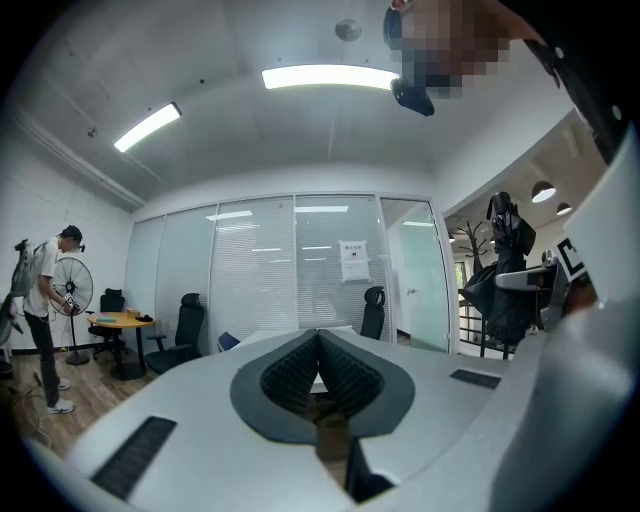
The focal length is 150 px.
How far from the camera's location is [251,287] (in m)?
1.60

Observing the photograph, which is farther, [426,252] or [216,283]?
[426,252]

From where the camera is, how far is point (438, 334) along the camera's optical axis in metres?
1.67

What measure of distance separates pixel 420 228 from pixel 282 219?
1936 millimetres

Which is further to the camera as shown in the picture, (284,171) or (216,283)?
(284,171)

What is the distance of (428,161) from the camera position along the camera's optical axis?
6.621 ft

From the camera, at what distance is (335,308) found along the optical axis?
1.58 metres

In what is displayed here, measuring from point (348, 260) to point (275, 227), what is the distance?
940mm

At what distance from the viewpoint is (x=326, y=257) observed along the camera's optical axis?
1690mm

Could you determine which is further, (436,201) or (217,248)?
(436,201)

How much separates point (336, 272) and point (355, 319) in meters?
0.56

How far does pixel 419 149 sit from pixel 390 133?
624 mm

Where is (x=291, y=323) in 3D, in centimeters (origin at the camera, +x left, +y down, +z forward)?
(29.2, 72.1, 154.0)

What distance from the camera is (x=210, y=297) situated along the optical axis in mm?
1561

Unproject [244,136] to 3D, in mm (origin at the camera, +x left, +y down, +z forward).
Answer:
(1147, -1870, 1837)

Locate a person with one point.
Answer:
(45,301)

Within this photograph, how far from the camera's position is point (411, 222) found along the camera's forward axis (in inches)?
76.32

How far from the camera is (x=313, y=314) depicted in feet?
5.14
